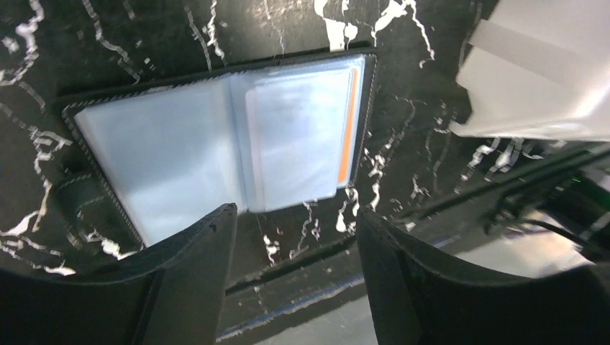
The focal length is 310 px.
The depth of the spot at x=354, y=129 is 0.189m.
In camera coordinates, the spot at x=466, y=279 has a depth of 0.064m.
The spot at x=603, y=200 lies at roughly 0.346m from the camera.
